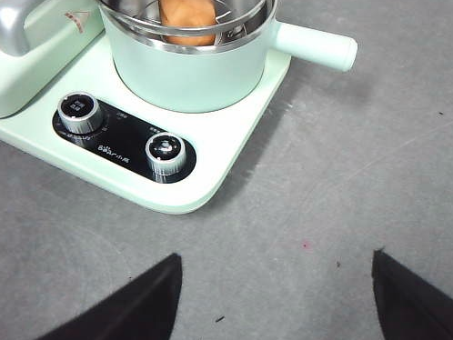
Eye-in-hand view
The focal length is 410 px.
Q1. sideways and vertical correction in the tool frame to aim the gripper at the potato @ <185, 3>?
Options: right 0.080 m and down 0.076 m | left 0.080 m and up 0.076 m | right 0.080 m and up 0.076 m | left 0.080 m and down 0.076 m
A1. left 0.080 m and up 0.076 m

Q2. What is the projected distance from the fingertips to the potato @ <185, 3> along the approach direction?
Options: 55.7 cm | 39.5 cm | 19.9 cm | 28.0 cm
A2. 28.0 cm

